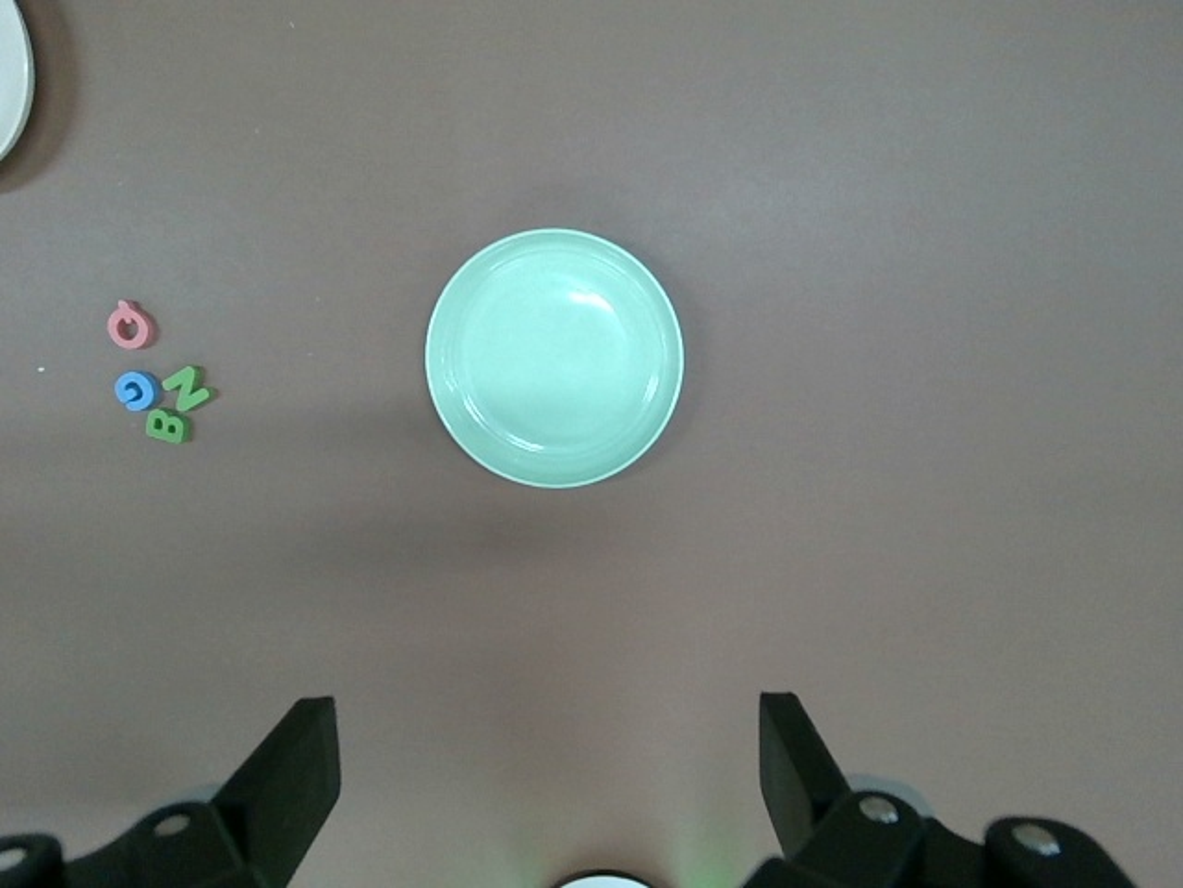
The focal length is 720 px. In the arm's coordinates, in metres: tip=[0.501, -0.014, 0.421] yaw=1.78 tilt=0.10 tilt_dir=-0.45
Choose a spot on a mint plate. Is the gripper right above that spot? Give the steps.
Mint plate: pixel (553, 359)
Going straight down, the gripper lands at: (608, 420)
Error right in the image ≈ -0.043 m
Error up in the image ≈ 0.049 m
Image right, in the arm's axes = (cos(yaw), sin(yaw)) = (cos(1.78), sin(1.78)) = (-0.208, 0.978)
Image up, in the arm's axes = (-sin(yaw), cos(yaw)) = (-0.978, -0.208)
Move = error right × image right + error up × image up = -0.043 × (-0.208, 0.978) + 0.049 × (-0.978, -0.208) = (-0.039, -0.052) m
New position = tip + move = (0.501, -0.014) + (-0.039, -0.052) = (0.462, -0.066) m
Length of the move = √((-0.039)² + (-0.052)²) = 0.065 m
Lined up (within 0.02 m)? 0.065 ≥ 0.02, so no
